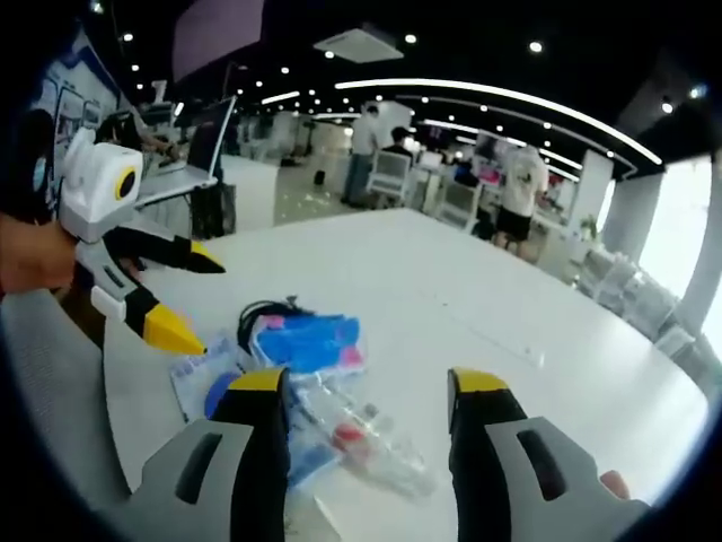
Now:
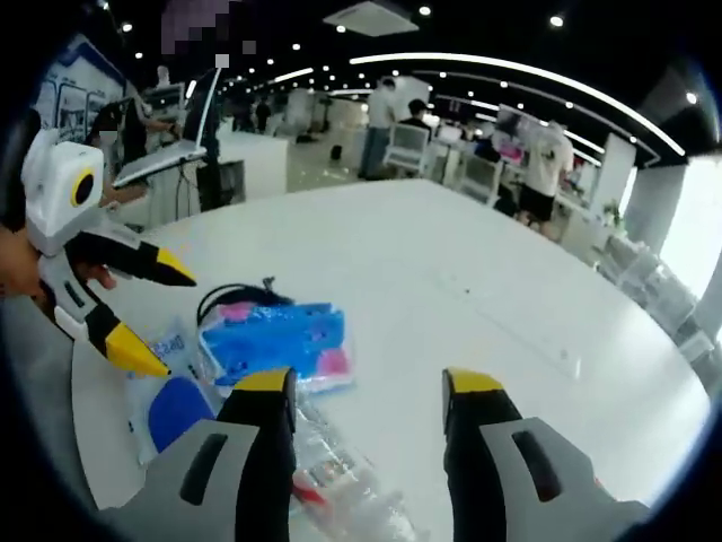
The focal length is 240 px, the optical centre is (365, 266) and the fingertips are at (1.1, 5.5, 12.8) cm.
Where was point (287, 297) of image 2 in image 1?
[309, 310]
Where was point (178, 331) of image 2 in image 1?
[225, 336]
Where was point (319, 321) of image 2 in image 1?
[341, 325]
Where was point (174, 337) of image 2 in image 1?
[222, 340]
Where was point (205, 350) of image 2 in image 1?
[257, 348]
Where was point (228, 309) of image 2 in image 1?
[267, 319]
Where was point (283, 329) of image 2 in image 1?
[317, 331]
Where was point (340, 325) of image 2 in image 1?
[356, 329]
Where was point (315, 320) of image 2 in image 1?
[337, 324]
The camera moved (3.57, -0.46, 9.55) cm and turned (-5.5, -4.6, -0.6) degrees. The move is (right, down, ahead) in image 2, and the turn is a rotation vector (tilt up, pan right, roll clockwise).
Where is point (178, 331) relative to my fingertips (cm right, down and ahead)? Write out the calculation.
In image 1: (225, 336)
Lens distortion: too large to triangulate
Depth ≈ 19.1 cm
Right of the camera ≈ -19.9 cm
Down from the camera ≈ 6.9 cm
From the fingertips = (right, down, depth) - fingertips = (-19.9, 6.9, 19.1) - (1.1, 5.5, 12.8) = (-21.0, 1.4, 6.3) cm
If I closed now, would that point be between the fingertips? no
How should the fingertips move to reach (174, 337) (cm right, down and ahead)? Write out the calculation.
In image 1: (222, 340)
Lens distortion: too large to triangulate
Depth ≈ 18.5 cm
Right of the camera ≈ -20.3 cm
Down from the camera ≈ 7.4 cm
From the fingertips = (right, down, depth) - fingertips = (-20.3, 7.4, 18.5) - (1.1, 5.5, 12.8) = (-21.4, 1.9, 5.7) cm
If I closed now, would that point be between the fingertips? no
